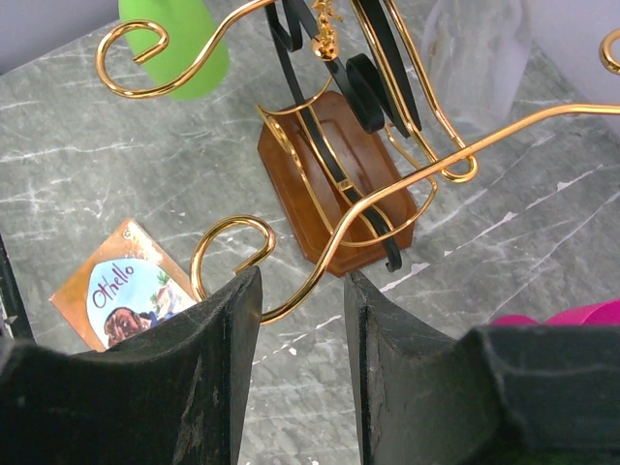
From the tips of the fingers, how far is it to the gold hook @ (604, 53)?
17.3cm.
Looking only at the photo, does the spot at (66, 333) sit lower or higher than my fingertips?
Lower.
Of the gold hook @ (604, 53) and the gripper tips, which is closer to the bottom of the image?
The gripper tips.
